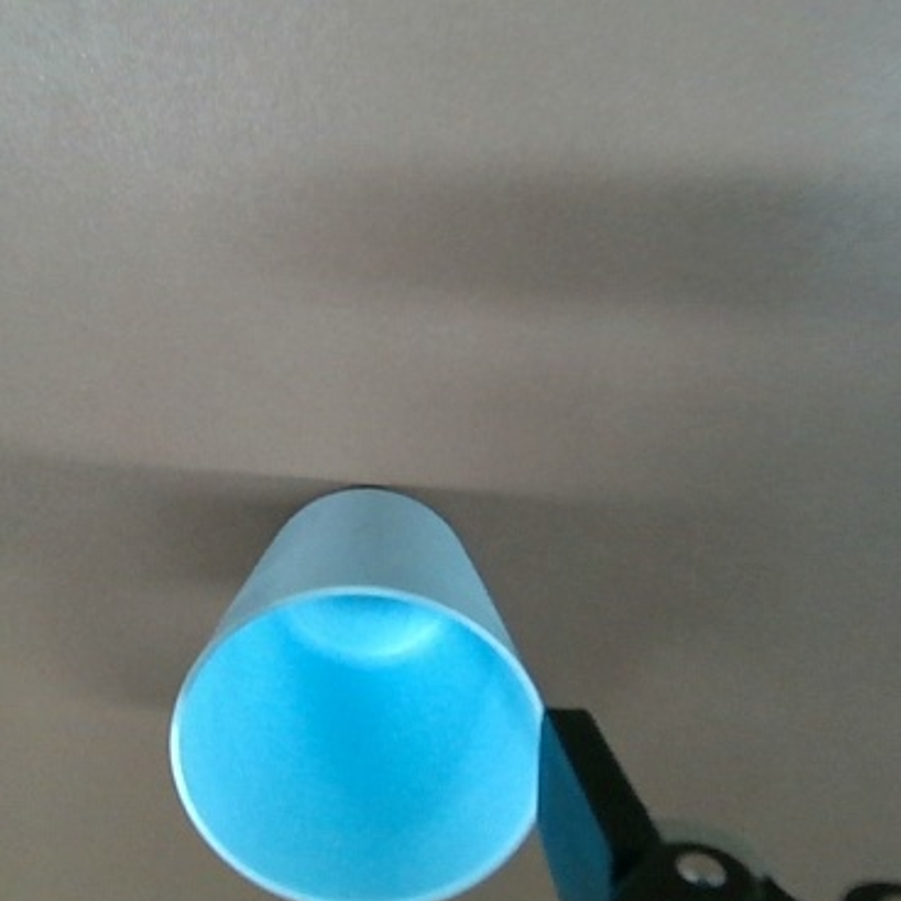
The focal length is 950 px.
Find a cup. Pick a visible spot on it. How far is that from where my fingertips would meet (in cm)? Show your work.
Where the fingertips would meet: at (261, 758), depth ≈ 16.4 cm
Cup: at (361, 743), depth ≈ 23.6 cm
Ahead = object depth - fingertip depth = 23.6 - 16.4 = 7.2 cm
Right of the fingertips ≈ 2.0 cm
Down from the fingertips ≈ 2.3 cm
Distance = √(ahead² + right² + down²) = √(7.2² + 2.0² + 2.3²) = 7.8 cm
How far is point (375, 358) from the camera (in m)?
0.253
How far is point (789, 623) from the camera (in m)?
0.265
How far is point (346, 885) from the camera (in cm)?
19.5
